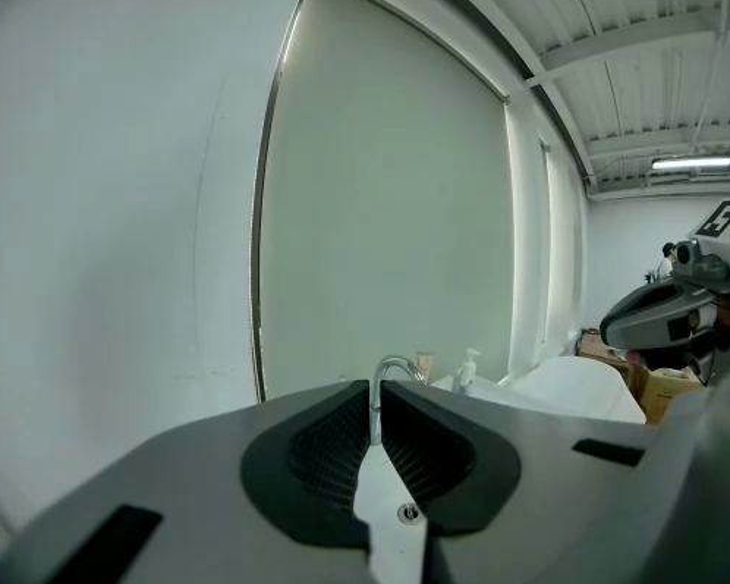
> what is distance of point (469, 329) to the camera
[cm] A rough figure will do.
99 centimetres
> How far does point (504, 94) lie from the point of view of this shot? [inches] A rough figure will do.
42 inches
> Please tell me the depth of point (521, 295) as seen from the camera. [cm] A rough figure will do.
122 centimetres
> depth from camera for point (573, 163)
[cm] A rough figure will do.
184 centimetres
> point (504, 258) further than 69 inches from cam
No
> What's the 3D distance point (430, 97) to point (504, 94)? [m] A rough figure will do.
0.97 metres
